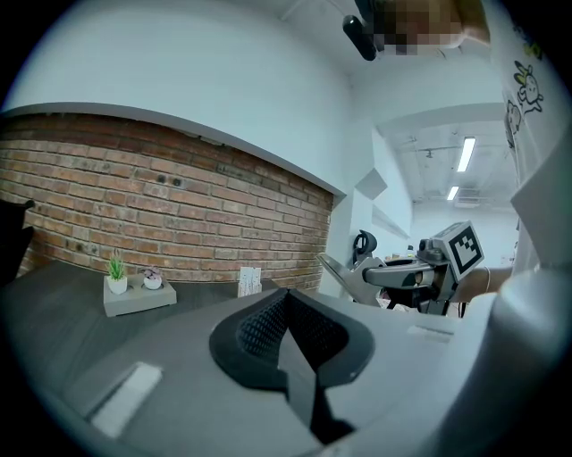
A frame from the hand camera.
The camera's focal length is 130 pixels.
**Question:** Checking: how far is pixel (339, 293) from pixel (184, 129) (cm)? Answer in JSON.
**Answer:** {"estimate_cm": 135.6}

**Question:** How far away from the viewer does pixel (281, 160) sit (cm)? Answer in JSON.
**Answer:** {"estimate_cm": 64.6}

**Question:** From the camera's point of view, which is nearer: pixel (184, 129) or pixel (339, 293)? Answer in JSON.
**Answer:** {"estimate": "pixel (184, 129)"}

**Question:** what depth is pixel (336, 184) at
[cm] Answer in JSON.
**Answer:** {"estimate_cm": 91.7}

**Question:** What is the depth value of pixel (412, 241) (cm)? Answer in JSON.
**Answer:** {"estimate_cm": 349.3}

